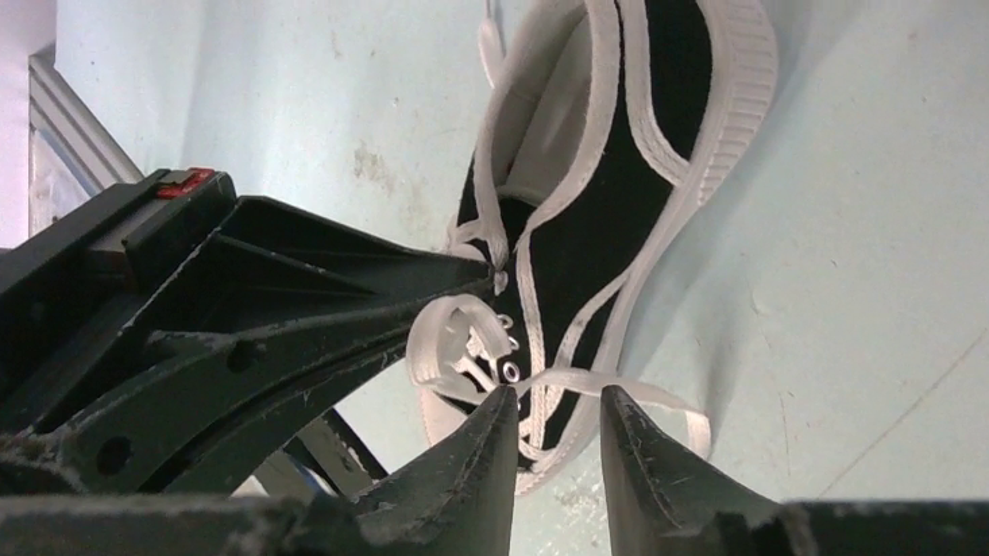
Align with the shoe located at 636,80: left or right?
Right.
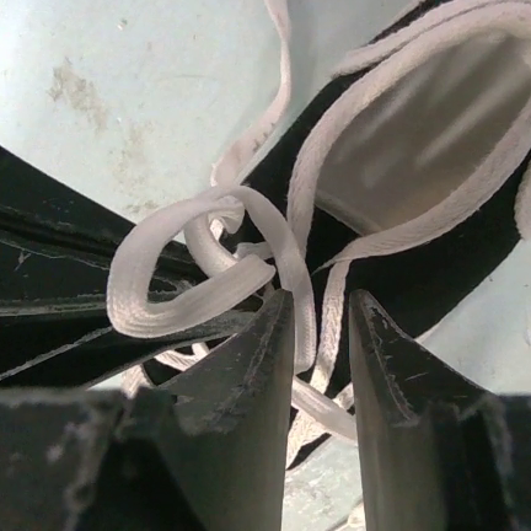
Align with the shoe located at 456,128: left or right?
Right.
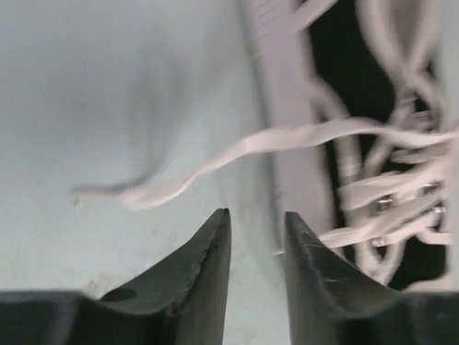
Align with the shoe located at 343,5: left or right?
Right.
